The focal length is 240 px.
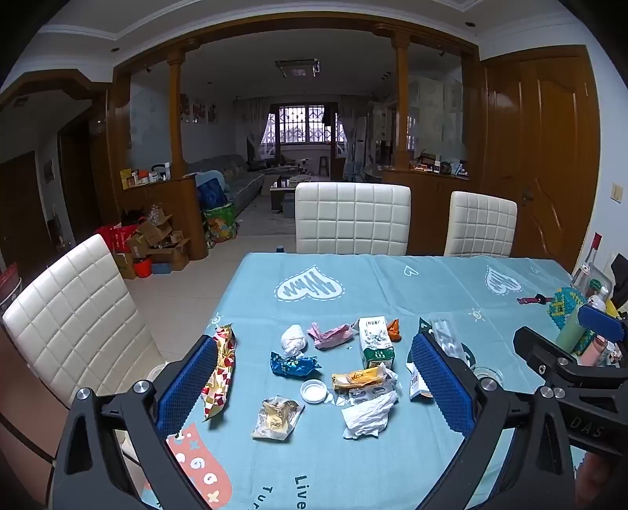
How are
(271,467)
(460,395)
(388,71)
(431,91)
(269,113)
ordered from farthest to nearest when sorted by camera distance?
1. (269,113)
2. (388,71)
3. (431,91)
4. (271,467)
5. (460,395)

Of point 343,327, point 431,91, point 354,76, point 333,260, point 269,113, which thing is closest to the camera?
point 343,327

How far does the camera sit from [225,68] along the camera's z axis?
8.728ft

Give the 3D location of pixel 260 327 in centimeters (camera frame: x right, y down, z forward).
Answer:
(-10.9, 12.3, 47.1)

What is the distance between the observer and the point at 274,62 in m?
2.77

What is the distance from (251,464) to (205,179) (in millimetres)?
2901

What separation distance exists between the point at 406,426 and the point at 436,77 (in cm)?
314.5

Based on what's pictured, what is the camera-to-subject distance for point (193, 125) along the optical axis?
3.19 metres

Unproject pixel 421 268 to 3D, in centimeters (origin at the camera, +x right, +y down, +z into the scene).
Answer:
(31.8, 0.6, 66.7)

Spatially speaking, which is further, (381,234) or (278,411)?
(381,234)

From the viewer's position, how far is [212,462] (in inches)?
8.89

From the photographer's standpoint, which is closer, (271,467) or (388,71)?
(271,467)

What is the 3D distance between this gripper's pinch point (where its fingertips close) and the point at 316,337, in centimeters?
31.2

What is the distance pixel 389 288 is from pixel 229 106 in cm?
585.0

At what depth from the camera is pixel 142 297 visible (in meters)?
1.73

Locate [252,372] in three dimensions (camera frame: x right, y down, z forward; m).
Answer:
(-0.106, 0.181, 0.374)

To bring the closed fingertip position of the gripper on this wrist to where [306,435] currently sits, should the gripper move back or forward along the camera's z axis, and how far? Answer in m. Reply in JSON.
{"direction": "forward", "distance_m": 0.148}

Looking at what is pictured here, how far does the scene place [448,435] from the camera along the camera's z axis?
0.831 feet

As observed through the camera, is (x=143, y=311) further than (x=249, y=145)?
No

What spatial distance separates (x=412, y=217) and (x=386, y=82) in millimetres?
3323

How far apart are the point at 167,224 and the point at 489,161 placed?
10.067ft

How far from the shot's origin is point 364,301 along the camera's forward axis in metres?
0.54

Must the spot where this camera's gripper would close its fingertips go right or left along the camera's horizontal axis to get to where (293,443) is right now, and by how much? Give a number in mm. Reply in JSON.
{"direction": "left", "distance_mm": 29}

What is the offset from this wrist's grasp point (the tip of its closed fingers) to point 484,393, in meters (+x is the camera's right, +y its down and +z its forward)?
(0.059, 0.009, -0.071)

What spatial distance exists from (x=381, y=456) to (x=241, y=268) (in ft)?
1.92

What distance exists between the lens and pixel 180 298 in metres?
1.75

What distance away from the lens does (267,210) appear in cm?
365.1
